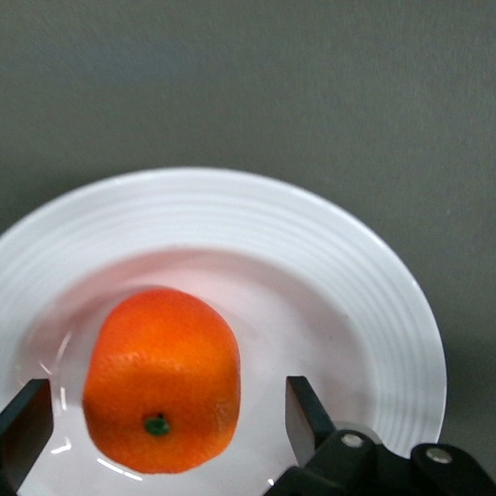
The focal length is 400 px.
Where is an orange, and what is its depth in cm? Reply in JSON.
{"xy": [161, 383], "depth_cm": 13.2}
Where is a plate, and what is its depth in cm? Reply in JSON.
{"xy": [172, 207], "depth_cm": 15.3}
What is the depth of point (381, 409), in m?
0.178
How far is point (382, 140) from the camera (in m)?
0.171
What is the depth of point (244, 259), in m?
0.166
